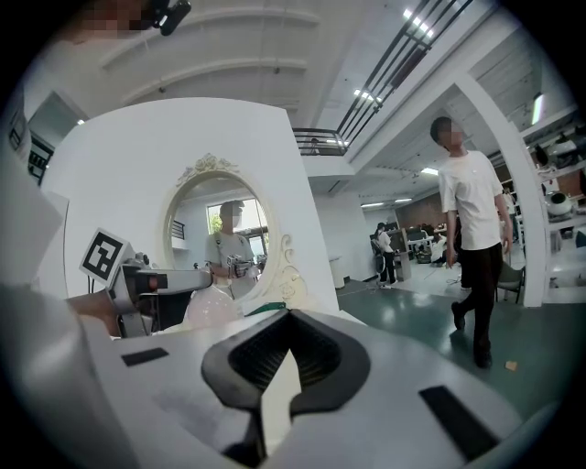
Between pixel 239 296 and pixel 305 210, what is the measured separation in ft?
1.508

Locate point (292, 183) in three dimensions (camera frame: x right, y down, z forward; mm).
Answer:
(-6, -249, 622)

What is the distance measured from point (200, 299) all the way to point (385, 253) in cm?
351.7

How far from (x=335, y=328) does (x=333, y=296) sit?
0.589 metres

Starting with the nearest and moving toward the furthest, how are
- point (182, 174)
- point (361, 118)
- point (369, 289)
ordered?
point (182, 174) < point (361, 118) < point (369, 289)

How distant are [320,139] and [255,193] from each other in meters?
2.879

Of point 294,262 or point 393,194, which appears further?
point 393,194

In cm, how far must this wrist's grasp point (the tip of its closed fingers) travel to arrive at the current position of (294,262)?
44.8

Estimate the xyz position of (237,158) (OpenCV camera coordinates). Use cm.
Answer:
(-25.4, -35.2, 55.2)

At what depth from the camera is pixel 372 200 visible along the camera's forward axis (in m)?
3.920

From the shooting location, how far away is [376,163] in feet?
7.147

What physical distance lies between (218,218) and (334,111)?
4577mm

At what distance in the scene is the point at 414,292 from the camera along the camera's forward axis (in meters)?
1.847

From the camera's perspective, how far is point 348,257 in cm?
338.7

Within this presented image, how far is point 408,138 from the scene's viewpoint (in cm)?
147.0

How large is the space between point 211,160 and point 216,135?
0.593ft

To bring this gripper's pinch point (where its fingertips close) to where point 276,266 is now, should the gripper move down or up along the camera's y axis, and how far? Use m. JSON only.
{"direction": "down", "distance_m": 0.061}

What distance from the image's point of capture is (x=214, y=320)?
0.166 metres

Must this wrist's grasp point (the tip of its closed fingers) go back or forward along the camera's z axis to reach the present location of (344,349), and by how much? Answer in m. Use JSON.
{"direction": "back", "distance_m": 0.053}

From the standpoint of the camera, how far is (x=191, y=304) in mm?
162

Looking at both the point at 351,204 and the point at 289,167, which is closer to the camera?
the point at 289,167

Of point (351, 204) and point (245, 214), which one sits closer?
point (245, 214)

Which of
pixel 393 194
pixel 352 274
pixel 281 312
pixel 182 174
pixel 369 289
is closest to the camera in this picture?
pixel 281 312

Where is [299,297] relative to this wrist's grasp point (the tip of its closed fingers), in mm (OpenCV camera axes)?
(31, 188, 420)

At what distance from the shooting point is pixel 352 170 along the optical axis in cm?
240.7

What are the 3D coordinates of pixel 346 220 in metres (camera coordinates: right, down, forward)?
(1.398, -0.440, 3.520)

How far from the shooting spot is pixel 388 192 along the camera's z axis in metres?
3.894
